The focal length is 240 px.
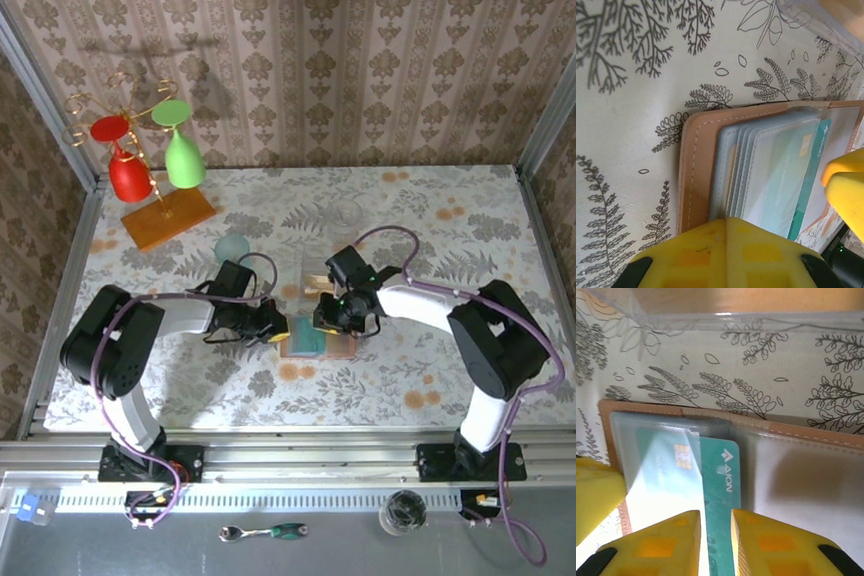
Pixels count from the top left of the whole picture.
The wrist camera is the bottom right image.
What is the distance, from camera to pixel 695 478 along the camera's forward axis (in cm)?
10.5

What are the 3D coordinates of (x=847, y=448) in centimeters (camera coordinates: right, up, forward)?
(4.3, -0.6, 7.9)

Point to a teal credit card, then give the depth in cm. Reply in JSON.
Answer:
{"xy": [720, 467], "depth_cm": 9.6}

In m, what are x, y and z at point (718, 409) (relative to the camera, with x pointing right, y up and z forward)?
(-0.001, 0.010, 0.102)

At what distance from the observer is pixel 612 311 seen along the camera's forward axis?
111 millimetres

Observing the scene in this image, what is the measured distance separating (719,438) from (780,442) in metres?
0.024

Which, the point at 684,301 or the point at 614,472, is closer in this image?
the point at 684,301

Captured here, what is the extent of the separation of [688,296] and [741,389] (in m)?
0.041

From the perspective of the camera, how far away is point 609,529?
0.606 feet

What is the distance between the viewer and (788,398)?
87mm

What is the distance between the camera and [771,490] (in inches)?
3.79

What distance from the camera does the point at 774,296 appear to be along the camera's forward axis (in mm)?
75

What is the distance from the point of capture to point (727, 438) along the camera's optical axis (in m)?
0.099

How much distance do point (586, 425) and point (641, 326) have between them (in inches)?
3.23

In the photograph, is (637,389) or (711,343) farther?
(637,389)

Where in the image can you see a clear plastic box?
(759, 315)

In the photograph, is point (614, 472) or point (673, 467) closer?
point (673, 467)

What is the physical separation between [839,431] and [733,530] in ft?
0.174

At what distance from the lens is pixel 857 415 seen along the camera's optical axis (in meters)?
0.079
